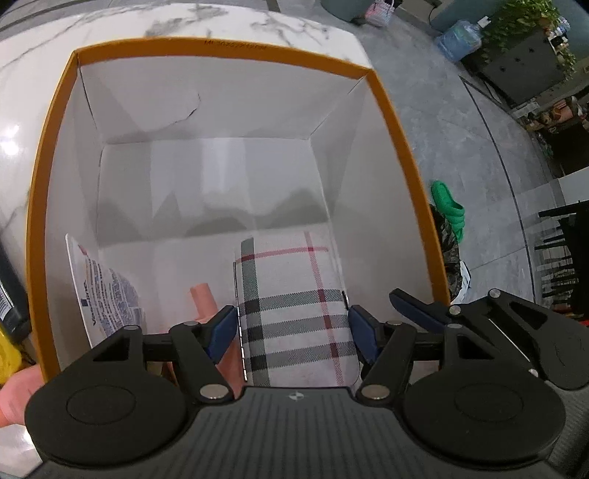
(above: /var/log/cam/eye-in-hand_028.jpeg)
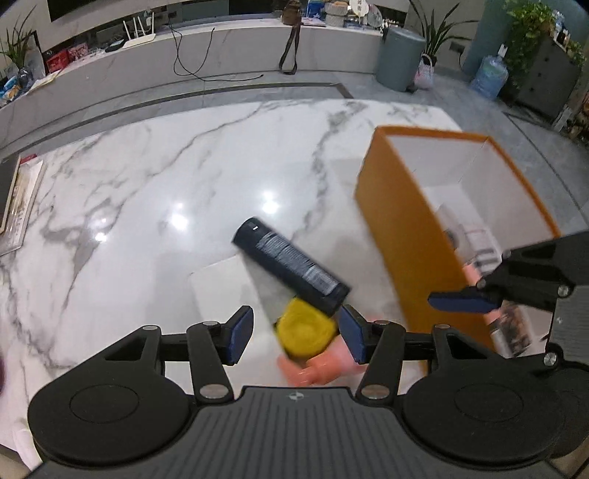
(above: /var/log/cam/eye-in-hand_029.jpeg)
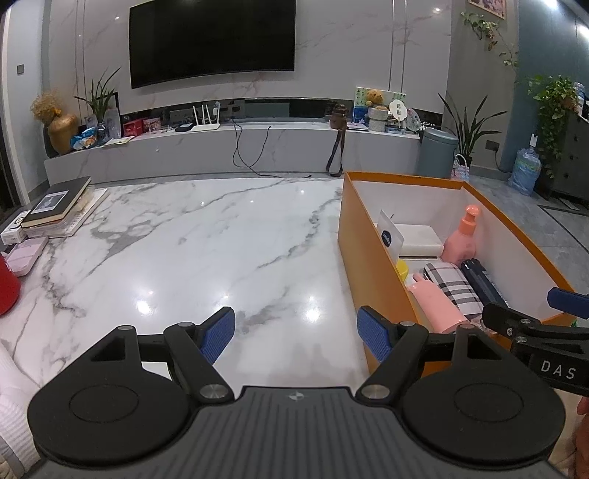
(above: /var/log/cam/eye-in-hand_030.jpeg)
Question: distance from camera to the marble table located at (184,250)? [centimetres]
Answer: 41.1cm

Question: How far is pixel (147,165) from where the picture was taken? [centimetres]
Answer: 171.3cm

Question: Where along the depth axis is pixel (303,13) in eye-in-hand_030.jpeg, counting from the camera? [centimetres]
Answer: 135.7cm

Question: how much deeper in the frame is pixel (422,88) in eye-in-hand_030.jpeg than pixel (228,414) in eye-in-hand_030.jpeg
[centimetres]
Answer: 160.2cm

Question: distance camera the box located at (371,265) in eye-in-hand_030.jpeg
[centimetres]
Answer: 26.1cm

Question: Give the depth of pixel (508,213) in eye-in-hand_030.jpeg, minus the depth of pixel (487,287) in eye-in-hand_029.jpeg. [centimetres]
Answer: 132.3cm

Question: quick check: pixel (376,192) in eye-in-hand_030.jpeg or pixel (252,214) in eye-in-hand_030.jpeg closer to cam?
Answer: pixel (376,192) in eye-in-hand_030.jpeg

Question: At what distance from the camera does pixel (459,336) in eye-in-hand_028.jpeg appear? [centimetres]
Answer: 8.1cm

